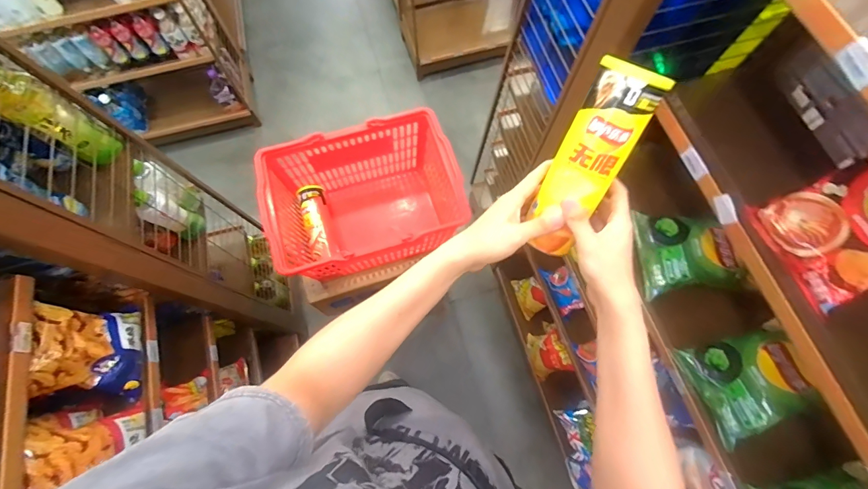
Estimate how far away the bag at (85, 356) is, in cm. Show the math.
Opposite edges: (31, 349), (142, 349)
Actual size ≈ 17.7 cm
Size in the image = 142 - 31 = 111 px
Focal length ≈ 400 px
Depth = focal length × actual size / size in the image = 400 × 17.7 / 111 = 63.8 cm
